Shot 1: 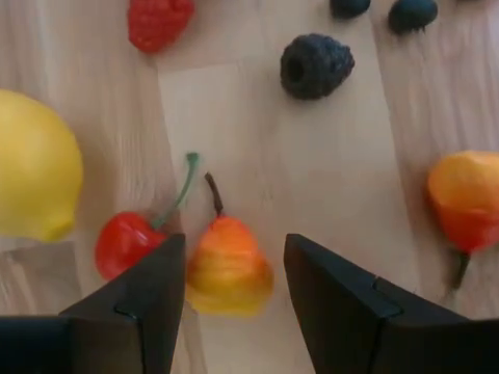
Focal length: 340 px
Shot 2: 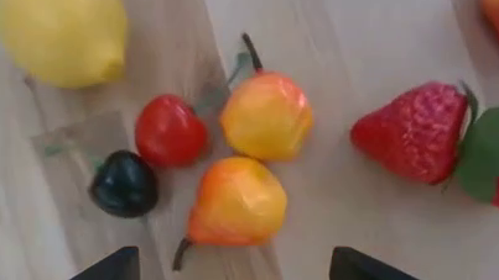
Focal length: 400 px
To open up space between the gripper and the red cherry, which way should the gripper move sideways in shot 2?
right
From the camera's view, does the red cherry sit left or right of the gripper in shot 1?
left
